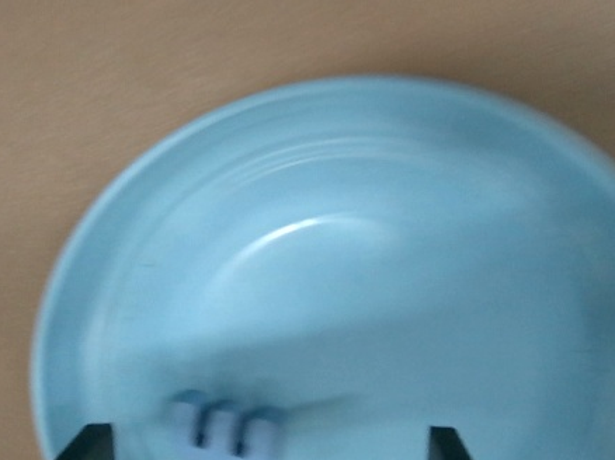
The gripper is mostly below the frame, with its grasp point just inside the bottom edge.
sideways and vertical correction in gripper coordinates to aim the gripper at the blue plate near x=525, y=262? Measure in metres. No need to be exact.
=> Go 0.08 metres right and 0.06 metres up.
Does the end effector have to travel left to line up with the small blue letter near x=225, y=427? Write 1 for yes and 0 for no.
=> 1
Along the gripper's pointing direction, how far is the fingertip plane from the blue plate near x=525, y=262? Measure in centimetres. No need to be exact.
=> 1 centimetre.
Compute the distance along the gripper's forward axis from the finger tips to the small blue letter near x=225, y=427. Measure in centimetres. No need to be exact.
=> 2 centimetres.
